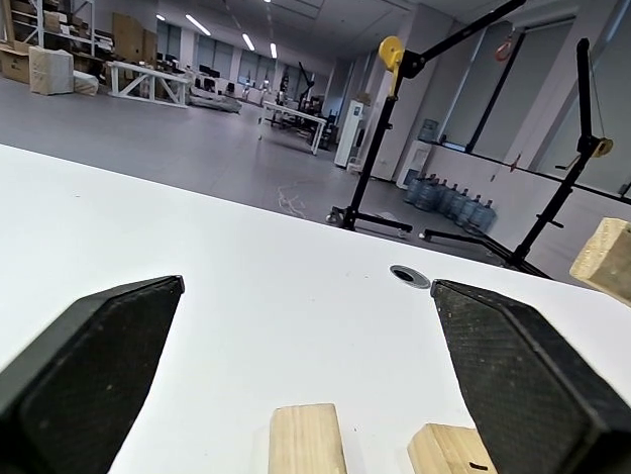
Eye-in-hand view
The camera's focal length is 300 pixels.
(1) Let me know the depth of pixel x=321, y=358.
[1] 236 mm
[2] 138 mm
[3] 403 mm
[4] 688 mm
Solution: [1]
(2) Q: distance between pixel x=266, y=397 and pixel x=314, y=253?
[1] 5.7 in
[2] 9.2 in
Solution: [2]
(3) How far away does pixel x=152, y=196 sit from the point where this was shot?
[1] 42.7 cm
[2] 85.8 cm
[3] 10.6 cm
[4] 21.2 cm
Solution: [1]
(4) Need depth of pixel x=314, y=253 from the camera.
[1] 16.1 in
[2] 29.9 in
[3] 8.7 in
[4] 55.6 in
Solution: [1]
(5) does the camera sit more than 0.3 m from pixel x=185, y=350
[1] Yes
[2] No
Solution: [2]
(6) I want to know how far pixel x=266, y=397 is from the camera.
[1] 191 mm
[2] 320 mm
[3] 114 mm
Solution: [1]
